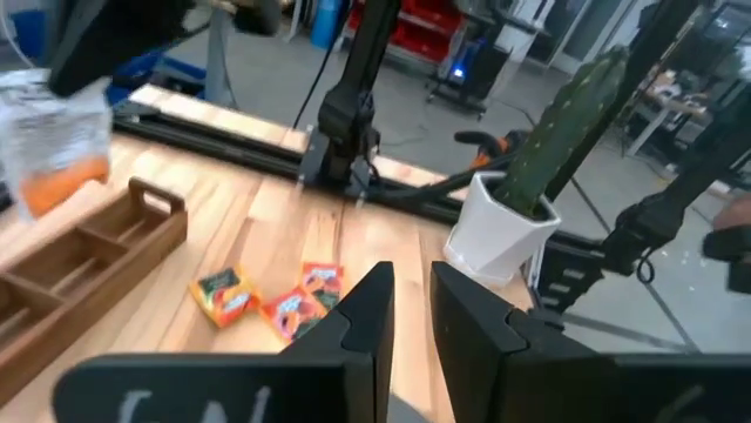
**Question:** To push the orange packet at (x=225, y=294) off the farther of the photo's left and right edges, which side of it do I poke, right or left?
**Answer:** Left.

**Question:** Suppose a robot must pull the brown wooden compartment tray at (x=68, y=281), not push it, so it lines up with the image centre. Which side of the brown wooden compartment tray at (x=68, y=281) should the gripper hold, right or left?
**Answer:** Right.

